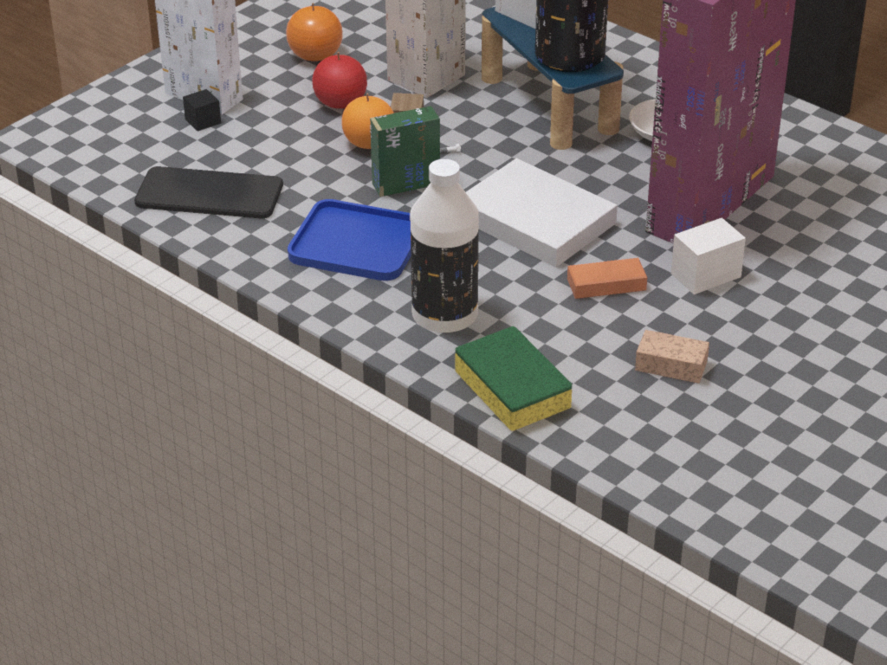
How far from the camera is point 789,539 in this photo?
1.76 m

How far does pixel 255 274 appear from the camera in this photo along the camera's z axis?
6.812 feet

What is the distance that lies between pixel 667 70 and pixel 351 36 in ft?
1.96

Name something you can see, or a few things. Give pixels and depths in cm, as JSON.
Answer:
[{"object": "phone", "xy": [209, 192], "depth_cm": 218.3}, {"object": "tray", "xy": [353, 240], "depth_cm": 212.0}]

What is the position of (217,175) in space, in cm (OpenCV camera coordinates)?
(-25.8, -18.0, 221.0)

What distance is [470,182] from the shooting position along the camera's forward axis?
7.256 ft

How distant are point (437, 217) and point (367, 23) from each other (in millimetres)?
650

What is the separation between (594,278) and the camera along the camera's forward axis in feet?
6.68

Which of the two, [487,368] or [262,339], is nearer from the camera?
[262,339]

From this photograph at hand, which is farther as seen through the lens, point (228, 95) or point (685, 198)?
point (228, 95)

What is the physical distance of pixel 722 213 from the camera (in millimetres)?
2139

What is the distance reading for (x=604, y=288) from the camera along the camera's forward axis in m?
2.04

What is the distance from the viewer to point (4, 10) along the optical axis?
435.9cm

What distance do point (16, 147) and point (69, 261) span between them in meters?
0.79

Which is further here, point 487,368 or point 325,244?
point 325,244

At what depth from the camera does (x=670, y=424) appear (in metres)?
1.89

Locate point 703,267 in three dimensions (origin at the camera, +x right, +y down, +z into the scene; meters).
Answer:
(0.273, -0.068, 2.030)

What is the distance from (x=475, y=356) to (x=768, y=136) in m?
0.48
